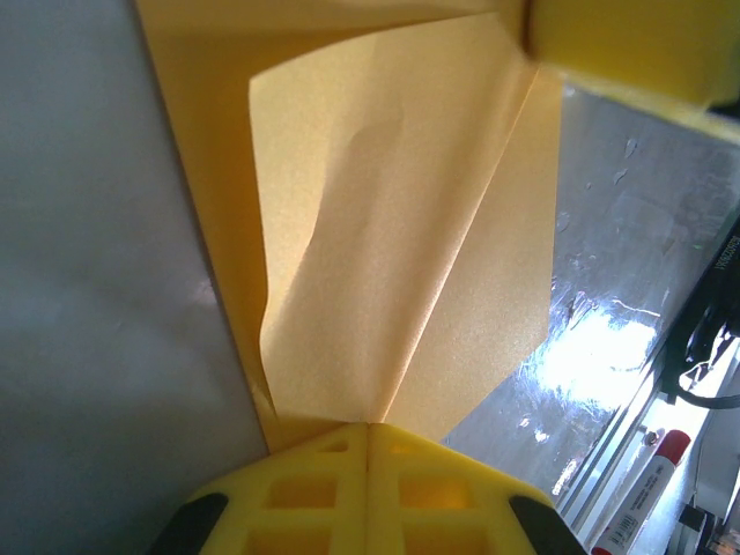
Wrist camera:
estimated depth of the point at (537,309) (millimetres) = 136
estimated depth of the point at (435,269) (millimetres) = 96
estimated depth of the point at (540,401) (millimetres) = 159
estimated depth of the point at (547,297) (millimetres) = 139
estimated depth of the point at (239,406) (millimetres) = 71
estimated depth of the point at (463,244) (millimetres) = 100
